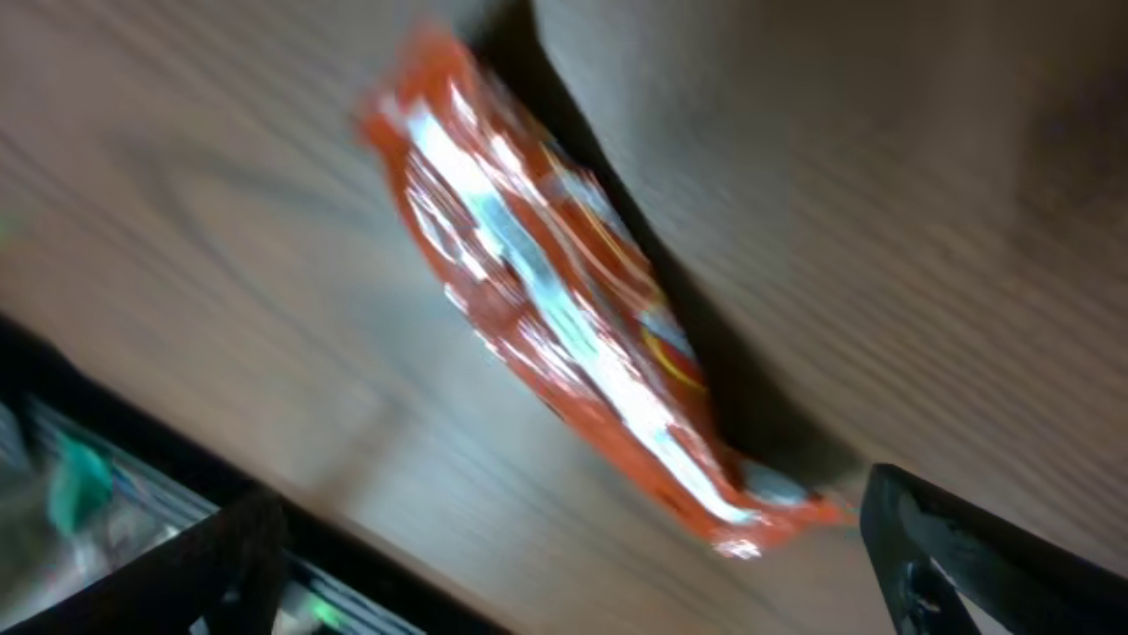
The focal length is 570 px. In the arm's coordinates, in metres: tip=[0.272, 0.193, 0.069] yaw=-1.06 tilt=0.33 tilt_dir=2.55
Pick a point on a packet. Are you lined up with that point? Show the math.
Packet: pixel (564, 353)
Going straight down, the gripper lands at: (629, 331)
Gap right in the picture ≈ -0.015 m
Gap up in the picture ≈ -0.009 m
Picture right, in the arm's axes = (cos(yaw), sin(yaw)) = (cos(-1.06), sin(-1.06)) = (0.489, -0.872)
Picture up, in the arm's axes = (-sin(yaw), cos(yaw)) = (0.872, 0.489)
Move = gap right × picture right + gap up × picture up = -0.015 × (0.489, -0.872) + (-0.009) × (0.872, 0.489) = (-0.015, 0.009) m
Goal = tip + move = (0.272, 0.193) + (-0.015, 0.009) = (0.257, 0.202) m
Length of the move = √((-0.015)² + 0.009²) = 0.017 m
Lined up (within 0.02 m)? 0.017 < 0.02, so yes
